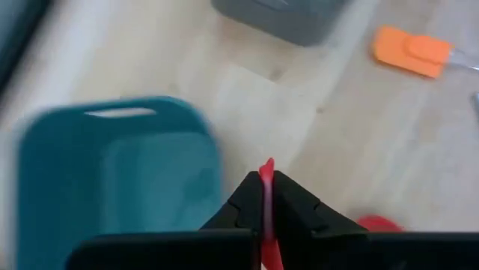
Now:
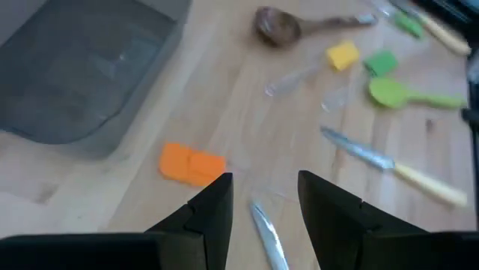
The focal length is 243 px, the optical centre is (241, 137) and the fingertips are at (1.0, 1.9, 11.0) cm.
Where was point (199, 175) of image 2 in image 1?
[419, 60]
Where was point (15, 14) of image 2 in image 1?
out of view
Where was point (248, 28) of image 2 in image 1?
out of view
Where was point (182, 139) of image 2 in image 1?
[398, 24]
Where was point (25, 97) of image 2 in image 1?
out of view
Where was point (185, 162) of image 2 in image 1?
[403, 47]
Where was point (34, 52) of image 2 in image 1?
out of view
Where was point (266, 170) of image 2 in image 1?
out of view
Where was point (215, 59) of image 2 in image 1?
out of view
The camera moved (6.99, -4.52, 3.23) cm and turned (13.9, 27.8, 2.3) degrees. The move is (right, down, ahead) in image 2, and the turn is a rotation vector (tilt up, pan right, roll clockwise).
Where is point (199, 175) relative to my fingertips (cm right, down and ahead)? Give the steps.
Same point in image 1: (419, 60)
Lens distortion: small
Without the rotation = (419, 60) rotated by (-13.9, -27.8, -2.3) degrees = (272, 127)
Disparity in x = 272 - 199 = 73 px
Pixels from centre = 272 - 241 = 31 px
Depth = (focal length * move right - pixels from centre * move ahead) / disparity = (243 * 6.99 - 31 * 3.23) / 73 = (1698.57 - 100.13) / 73 = 1598.44 / 73 = 21.9 cm
Right of the camera = (x - centre x) * depth / focal length = (199 - 241) * 21.9 / 243 = -3.8 cm
Down from the camera = (y - centre y) * depth / focal length = (175 - 137) * 21.9 / 243 = 3.4 cm
Offset = (right, down, depth) - fingertips = (-3.8, 3.4, 21.9) - (1.0, 1.9, 11.0) = (-4.8, 1.5, 10.9) cm
Between the fingers? no
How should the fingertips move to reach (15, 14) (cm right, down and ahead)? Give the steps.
Same point in image 1: out of view, so can't triangulate
Depth: about 20.7 cm
Right of the camera = (x - centre x) * depth / focal length = (15 - 241) * 20.7 / 243 = -19.3 cm
Down from the camera = (y - centre y) * depth / focal length = (14 - 137) * 20.7 / 243 = -10.5 cm
Offset = (right, down, depth) - fingertips = (-19.3, -10.5, 20.7) - (1.0, 1.9, 11.0) = (-20.3, -12.4, 9.7) cm
Between the fingers? no
